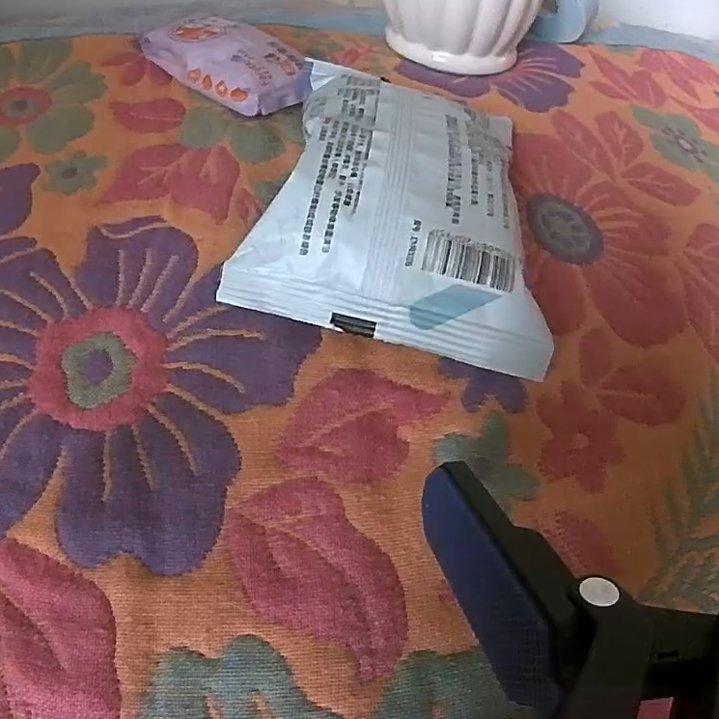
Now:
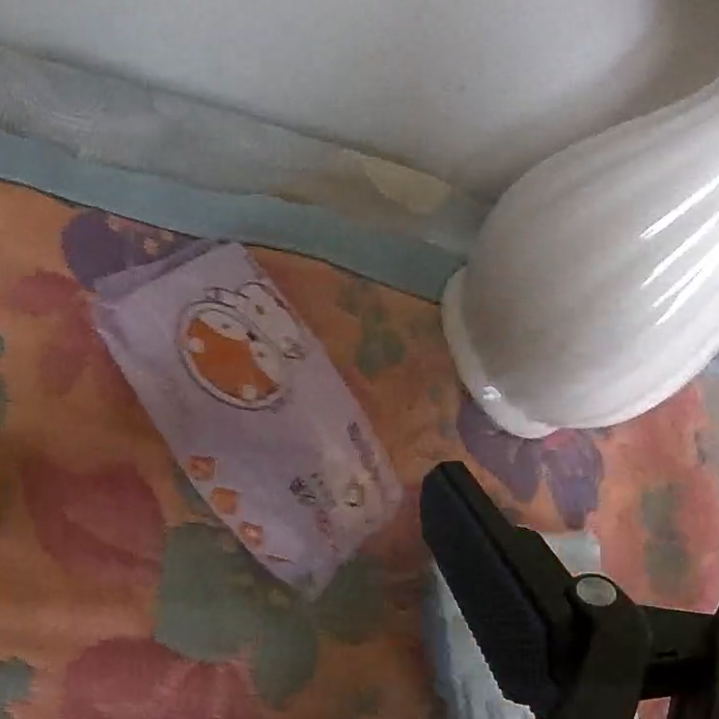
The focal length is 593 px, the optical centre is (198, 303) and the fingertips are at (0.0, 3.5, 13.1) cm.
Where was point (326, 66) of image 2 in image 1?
out of view
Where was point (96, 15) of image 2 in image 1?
out of view
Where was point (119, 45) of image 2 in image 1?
out of view
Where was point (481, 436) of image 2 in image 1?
[456, 87]
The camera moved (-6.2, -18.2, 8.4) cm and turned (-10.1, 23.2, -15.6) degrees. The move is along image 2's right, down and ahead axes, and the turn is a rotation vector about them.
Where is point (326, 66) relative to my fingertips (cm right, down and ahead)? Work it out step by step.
Same point in image 1: out of view, so can't triangulate
Depth by eye ≈ 20.6 cm
Right of the camera ≈ 4.8 cm
Down from the camera ≈ -8.9 cm
Offset = (right, down, depth) - fingertips = (4.8, -8.9, 20.6) - (0.0, 3.5, 13.1) = (4.8, -12.4, 7.5) cm
Between the fingers? no
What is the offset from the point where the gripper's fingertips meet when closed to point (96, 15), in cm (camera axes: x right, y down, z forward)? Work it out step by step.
Same point in image 1: out of view, so can't triangulate
Depth by eye ≈ 18.7 cm
Right of the camera ≈ -3.5 cm
Down from the camera ≈ -10.0 cm
Offset = (right, down, depth) - fingertips = (-3.5, -10.0, 18.7) - (0.0, 3.5, 13.1) = (-3.5, -13.5, 5.6) cm
Between the fingers? no
